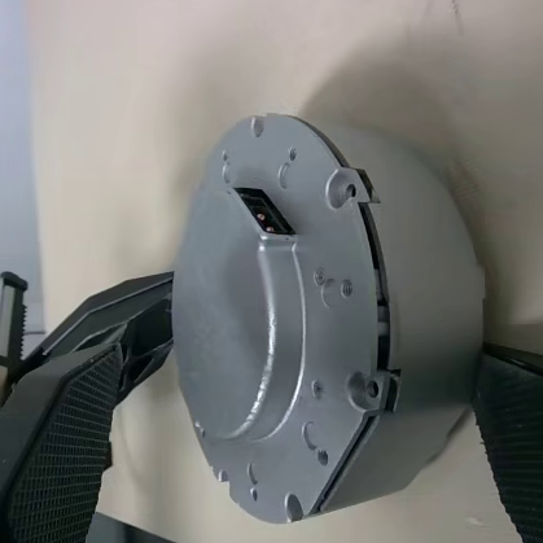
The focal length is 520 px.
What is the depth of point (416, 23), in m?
0.105
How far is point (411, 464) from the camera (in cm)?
9.6
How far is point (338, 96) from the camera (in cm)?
12.9
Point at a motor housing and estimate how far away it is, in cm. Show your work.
Position in the image: (429, 305)
Edges: (328, 138), (328, 511)
Span in the image = 511 - 138 = 373 px
True span: about 6.5 cm
Distance = focal length * true span / span in the image = 520 * 6.5 / 373 = 9.1 cm
